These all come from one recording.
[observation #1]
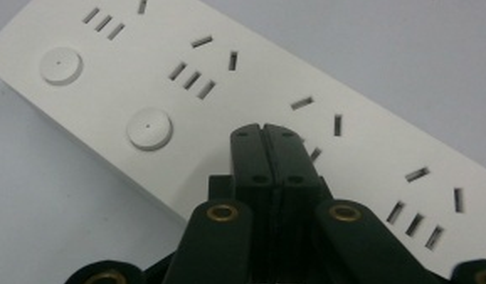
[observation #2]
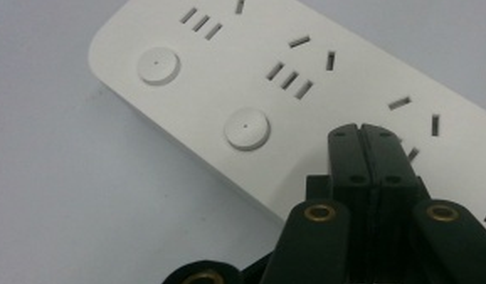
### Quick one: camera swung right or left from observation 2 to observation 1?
right

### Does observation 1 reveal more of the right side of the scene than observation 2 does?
yes

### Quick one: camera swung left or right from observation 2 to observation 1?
right

